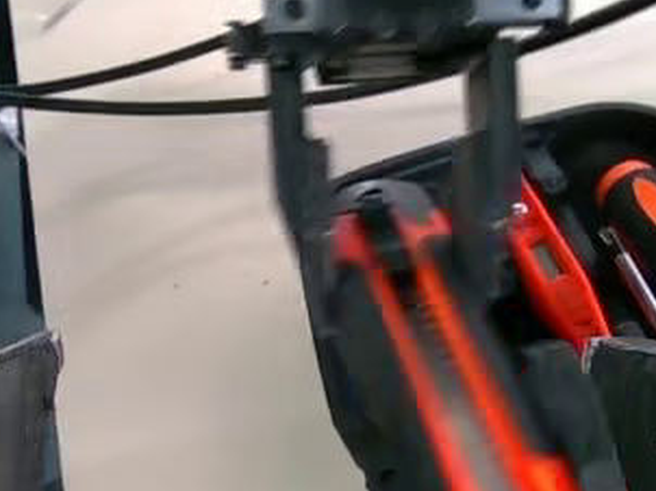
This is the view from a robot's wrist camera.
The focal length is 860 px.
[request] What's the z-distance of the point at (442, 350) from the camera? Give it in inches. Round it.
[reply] 8 inches
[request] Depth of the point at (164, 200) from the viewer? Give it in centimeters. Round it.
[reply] 36 centimeters
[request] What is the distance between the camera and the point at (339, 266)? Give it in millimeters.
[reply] 233 millimeters
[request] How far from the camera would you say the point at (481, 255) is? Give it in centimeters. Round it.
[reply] 22 centimeters
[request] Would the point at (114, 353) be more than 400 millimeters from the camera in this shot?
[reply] no
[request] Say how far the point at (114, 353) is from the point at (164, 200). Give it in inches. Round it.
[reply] 3 inches
